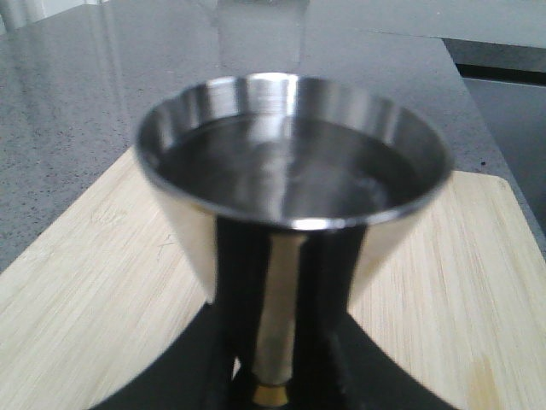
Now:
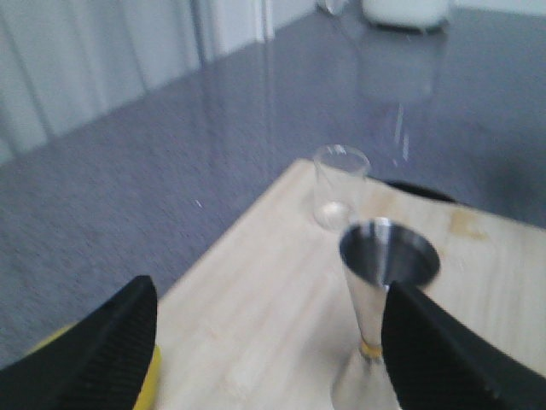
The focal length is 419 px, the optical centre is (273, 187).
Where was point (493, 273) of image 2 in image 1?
[444, 242]
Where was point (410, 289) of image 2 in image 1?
on the gripper
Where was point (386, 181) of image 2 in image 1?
hidden
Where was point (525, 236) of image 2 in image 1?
[462, 186]
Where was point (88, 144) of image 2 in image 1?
out of view
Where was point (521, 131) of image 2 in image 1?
[408, 79]
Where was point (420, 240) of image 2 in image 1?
moved
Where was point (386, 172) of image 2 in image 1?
hidden
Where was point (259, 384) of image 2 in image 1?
out of view
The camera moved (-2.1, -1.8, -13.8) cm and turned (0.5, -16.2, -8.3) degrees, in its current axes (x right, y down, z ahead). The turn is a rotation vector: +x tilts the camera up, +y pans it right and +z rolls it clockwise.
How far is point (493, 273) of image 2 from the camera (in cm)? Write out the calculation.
Match in image 1: (444, 242)
Lens distortion: small
Without the rotation = (444, 242) rotated by (-0.5, 16.2, 8.3) degrees = (592, 294)
Parallax in x = 592 - 493 = 99 px
Pixels from centre = 592 - 273 = 319 px
Depth = (focal length * move right - pixels from centre * move ahead) / parallax = (419 * (-2.1) - 319 * (-13.8)) / 99 = (-879.9 - (-4402.2)) / 99 = 3522.3 / 99 = 35.6 cm
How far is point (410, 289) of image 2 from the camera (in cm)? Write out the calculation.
Match in image 1: it moves with the camera, so can't triangulate
Depth ≈ 10.6 cm
